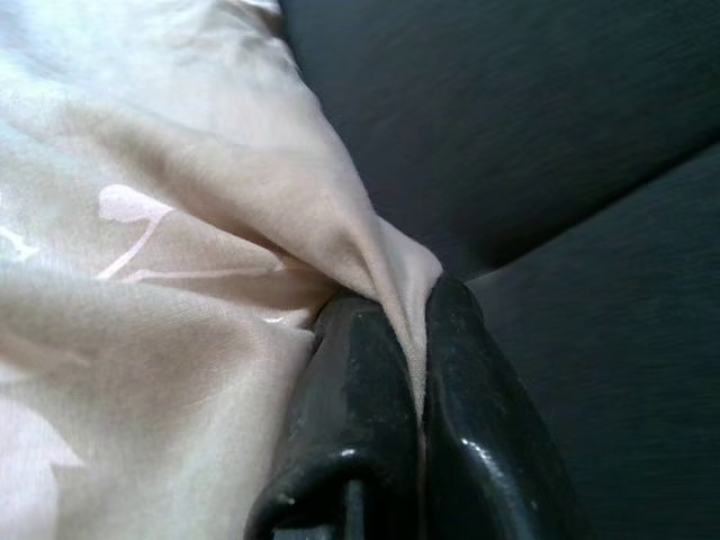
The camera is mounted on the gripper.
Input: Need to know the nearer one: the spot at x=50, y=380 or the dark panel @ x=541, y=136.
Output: The spot at x=50, y=380
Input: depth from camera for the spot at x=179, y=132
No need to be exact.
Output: 10 cm
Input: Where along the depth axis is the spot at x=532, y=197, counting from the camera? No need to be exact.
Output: 20 cm
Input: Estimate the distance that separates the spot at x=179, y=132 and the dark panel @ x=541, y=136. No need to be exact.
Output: 16 cm
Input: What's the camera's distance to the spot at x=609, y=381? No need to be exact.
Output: 18 cm
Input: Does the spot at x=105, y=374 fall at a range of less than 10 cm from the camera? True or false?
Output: True
